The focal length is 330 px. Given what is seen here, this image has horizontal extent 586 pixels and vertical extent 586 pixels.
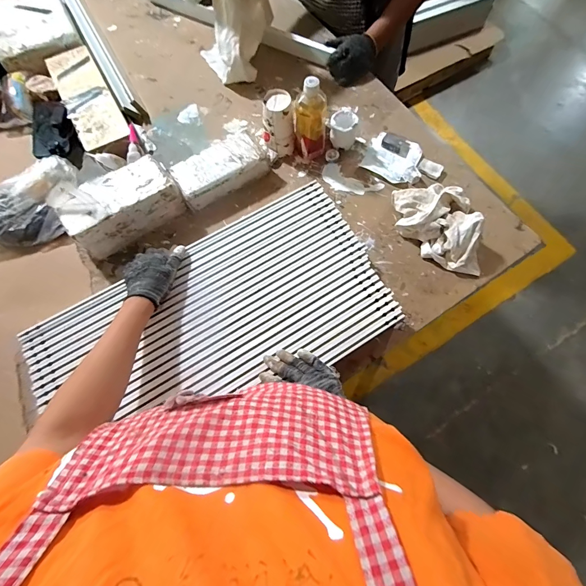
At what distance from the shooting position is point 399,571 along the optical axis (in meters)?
0.169

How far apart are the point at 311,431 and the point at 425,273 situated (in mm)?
559

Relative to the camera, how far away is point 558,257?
1.722 metres

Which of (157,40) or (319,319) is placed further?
(157,40)

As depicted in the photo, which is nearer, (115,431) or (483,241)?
(115,431)

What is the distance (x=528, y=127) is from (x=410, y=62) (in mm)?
858

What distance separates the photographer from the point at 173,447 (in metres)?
0.241

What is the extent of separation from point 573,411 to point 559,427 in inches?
4.00

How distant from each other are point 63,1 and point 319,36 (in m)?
0.760

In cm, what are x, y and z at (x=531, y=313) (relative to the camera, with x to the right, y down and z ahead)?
(120.0, 10.3, 166.0)

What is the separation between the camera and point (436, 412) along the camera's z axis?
1.493 meters

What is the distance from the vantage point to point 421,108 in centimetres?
219.0

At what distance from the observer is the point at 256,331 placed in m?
0.618

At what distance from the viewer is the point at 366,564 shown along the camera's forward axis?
0.175 metres

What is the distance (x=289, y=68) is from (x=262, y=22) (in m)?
0.139

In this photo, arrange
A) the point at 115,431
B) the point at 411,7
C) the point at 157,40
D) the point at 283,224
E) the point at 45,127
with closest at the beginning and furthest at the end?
1. the point at 115,431
2. the point at 283,224
3. the point at 45,127
4. the point at 411,7
5. the point at 157,40

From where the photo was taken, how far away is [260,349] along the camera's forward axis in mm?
605

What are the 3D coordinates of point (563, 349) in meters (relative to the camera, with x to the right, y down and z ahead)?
(1.341, 0.280, 1.636)

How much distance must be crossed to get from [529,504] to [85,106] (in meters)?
2.210

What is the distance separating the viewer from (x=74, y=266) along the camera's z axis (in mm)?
715

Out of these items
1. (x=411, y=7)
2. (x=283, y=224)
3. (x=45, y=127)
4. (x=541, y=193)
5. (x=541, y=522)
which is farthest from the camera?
(x=541, y=193)

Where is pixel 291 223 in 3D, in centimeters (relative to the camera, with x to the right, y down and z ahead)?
(-0.4, -14.8, 70.5)

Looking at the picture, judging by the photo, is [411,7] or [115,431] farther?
[411,7]
